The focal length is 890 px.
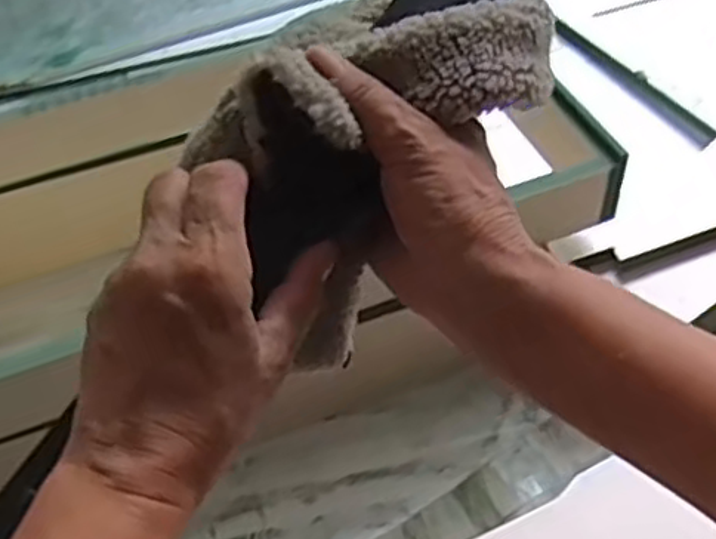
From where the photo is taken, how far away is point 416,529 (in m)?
0.711

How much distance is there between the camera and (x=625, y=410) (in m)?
0.327

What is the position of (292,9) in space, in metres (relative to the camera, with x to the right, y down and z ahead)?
(-0.083, -0.329, 1.128)

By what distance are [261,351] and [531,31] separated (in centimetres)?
16.9

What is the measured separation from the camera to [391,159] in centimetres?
34.1

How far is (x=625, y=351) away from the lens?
1.055 feet

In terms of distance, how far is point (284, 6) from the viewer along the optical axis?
114.3 cm

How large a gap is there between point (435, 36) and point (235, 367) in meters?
0.151

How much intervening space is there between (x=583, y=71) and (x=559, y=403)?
0.790 meters

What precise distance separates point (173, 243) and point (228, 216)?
0.071 feet

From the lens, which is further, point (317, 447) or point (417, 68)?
point (317, 447)

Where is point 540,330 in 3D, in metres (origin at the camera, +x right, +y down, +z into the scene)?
(0.068, 0.023, 0.330)

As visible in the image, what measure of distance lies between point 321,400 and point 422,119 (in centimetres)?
46.3

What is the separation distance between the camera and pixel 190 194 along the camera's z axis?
12.92 inches

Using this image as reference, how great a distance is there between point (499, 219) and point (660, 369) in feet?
0.261

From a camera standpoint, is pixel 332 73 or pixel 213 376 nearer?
pixel 213 376

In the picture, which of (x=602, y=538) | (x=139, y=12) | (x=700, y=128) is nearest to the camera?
(x=602, y=538)

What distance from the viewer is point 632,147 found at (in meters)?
0.991

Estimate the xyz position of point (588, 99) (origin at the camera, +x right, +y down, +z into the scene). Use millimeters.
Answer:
(269, -198, 1039)

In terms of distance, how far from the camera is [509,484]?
725 mm

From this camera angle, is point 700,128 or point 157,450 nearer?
point 157,450

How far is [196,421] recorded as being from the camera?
0.309m

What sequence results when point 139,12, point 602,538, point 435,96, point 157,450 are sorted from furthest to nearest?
point 139,12 > point 602,538 > point 435,96 > point 157,450
